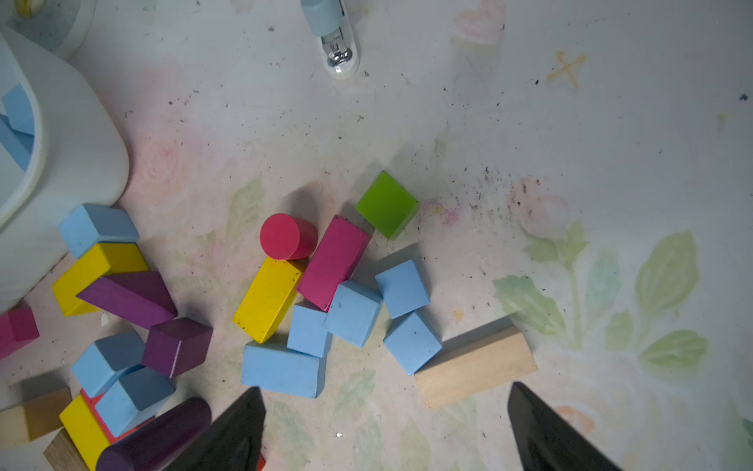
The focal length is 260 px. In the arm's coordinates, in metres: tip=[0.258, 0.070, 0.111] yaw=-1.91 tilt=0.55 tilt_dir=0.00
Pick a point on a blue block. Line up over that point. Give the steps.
Blue block: at (411, 340)
Where the gripper would land: (407, 332)
Gap right in the image ≈ 0.004 m
Gap up in the image ≈ -0.006 m
Image right, in the arm's axes = (cos(yaw), sin(yaw)) = (cos(-1.91), sin(-1.91)) = (-0.333, -0.943)
Image up, in the arm's axes = (-sin(yaw), cos(yaw)) = (0.943, -0.333)
Move = gap right × image right + gap up × image up = 0.004 × (-0.333, -0.943) + (-0.006) × (0.943, -0.333) = (-0.007, -0.002) m
Goal = tip + move = (0.258, 0.070) + (-0.007, -0.002) = (0.251, 0.068) m
Length of the move = √((-0.007)² + (-0.002)²) = 0.007 m
Lined up before moving (within 0.02 m)? 0.007 < 0.02, so yes
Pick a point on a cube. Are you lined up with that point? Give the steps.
Cube: at (357, 303)
Where the gripper would land: (407, 332)
Gap right in the image ≈ -0.030 m
Gap up in the image ≈ 0.019 m
Image right, in the arm's axes = (cos(yaw), sin(yaw)) = (cos(-1.91), sin(-1.91)) = (-0.333, -0.943)
Image up, in the arm's axes = (-sin(yaw), cos(yaw)) = (0.943, -0.333)
Move = gap right × image right + gap up × image up = -0.030 × (-0.333, -0.943) + 0.019 × (0.943, -0.333) = (0.028, 0.022) m
Goal = tip + move = (0.258, 0.070) + (0.028, 0.022) = (0.286, 0.092) m
Length of the move = √(0.028² + 0.022²) = 0.036 m
Lined up (within 0.02 m)? 0.036 ≥ 0.02, so no
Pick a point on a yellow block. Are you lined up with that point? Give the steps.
Yellow block: at (268, 300)
Where the gripper would land: (407, 332)
Gap right in the image ≈ -0.102 m
Gap up in the image ≈ 0.017 m
Image right, in the arm's axes = (cos(yaw), sin(yaw)) = (cos(-1.91), sin(-1.91)) = (-0.333, -0.943)
Image up, in the arm's axes = (-sin(yaw), cos(yaw)) = (0.943, -0.333)
Move = gap right × image right + gap up × image up = -0.102 × (-0.333, -0.943) + 0.017 × (0.943, -0.333) = (0.050, 0.091) m
Goal = tip + move = (0.258, 0.070) + (0.050, 0.091) = (0.308, 0.161) m
Length of the move = √(0.050² + 0.091²) = 0.104 m
Lined up (within 0.02 m)? 0.104 ≥ 0.02, so no
